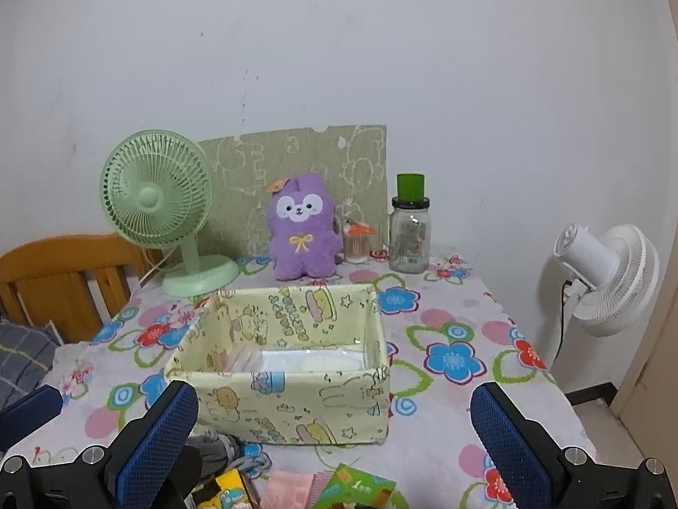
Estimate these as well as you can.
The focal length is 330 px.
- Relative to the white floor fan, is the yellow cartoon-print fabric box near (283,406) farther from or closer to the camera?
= closer
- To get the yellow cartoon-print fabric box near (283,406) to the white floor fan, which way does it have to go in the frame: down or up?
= up
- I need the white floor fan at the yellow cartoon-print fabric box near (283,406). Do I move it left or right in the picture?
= left
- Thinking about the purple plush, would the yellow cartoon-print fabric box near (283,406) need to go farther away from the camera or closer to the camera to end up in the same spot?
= farther
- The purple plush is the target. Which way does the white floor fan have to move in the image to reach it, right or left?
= left
